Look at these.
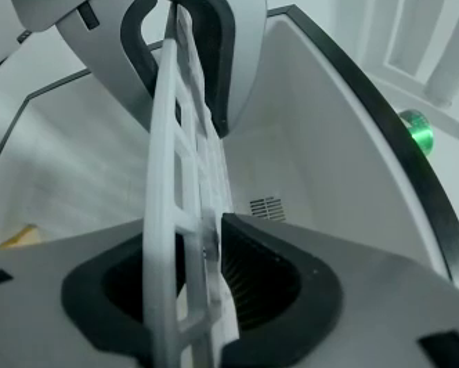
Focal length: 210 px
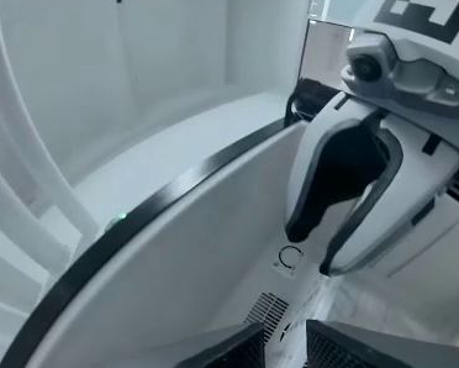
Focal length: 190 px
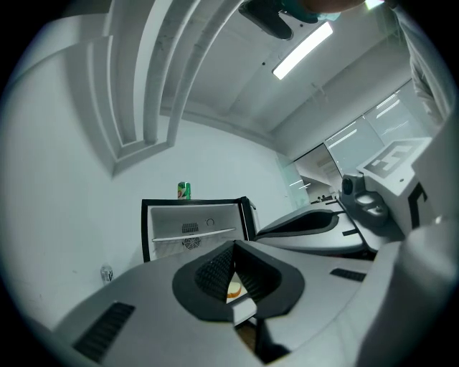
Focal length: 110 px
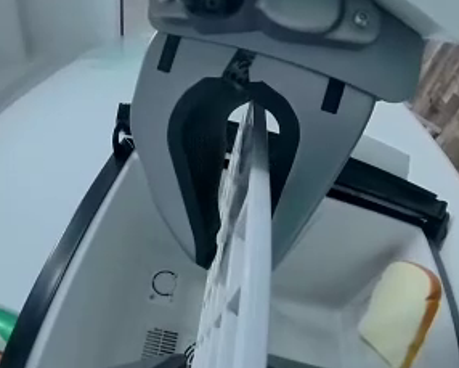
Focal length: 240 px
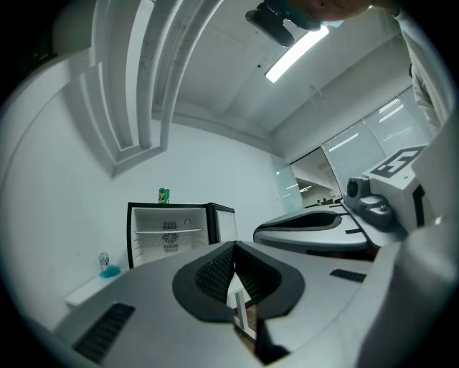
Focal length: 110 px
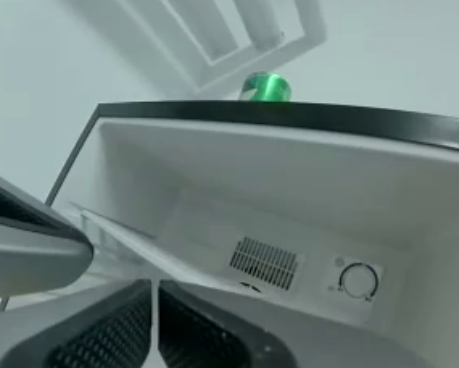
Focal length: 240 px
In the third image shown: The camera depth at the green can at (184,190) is 51cm.
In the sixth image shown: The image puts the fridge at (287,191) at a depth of 26cm.
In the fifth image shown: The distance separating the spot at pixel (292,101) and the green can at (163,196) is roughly 314cm.
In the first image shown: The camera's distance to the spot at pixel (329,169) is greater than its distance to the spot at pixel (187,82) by 11cm.
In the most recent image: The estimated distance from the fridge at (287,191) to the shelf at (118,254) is 25cm.
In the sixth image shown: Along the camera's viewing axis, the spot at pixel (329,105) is 16cm out.
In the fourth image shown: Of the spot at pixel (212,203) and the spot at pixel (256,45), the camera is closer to the spot at pixel (256,45).
